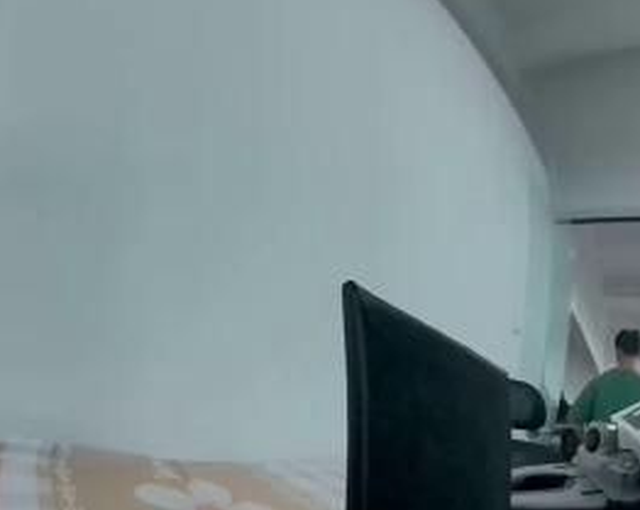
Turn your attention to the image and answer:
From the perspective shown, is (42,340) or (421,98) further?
(421,98)

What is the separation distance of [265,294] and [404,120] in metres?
0.70

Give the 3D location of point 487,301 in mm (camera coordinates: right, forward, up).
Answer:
(643, 1447, -153)

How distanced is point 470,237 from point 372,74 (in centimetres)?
64.3

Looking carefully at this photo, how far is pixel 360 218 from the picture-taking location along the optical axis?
0.88 metres

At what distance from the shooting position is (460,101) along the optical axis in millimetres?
1442

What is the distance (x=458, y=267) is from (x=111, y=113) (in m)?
1.09

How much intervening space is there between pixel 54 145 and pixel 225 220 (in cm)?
29.0

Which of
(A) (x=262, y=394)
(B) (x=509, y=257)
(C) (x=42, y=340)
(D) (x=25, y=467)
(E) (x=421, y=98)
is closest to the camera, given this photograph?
(D) (x=25, y=467)

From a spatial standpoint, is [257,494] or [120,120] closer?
[257,494]

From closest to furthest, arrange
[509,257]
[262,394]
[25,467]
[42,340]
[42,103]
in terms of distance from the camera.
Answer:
[25,467] → [42,340] → [42,103] → [262,394] → [509,257]

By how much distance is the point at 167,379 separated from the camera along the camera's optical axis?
0.50m

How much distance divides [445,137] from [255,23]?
2.503 ft

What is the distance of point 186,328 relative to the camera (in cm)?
53.4

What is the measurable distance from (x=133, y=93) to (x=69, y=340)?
15.34 inches

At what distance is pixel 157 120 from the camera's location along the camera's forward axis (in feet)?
1.79

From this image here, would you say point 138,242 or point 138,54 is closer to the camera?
point 138,242

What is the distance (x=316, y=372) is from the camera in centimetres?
73.3

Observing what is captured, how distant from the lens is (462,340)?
4.140 feet

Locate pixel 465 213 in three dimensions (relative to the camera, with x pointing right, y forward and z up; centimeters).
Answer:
(49.5, 133.3, 15.1)

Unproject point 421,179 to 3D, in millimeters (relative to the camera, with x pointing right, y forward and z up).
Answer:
(288, 1118, 217)

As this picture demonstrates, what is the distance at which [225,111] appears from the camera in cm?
64.5

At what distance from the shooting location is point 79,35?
1.543ft
